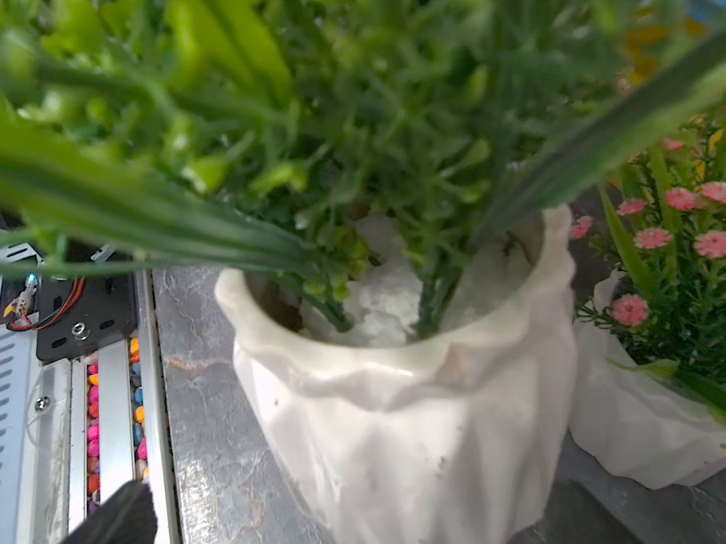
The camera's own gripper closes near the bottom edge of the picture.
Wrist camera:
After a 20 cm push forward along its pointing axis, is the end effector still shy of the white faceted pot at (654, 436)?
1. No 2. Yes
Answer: 1.
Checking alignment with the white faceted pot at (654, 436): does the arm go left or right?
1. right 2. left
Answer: 1.
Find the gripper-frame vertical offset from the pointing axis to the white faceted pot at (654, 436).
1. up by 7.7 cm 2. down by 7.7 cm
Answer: 2.
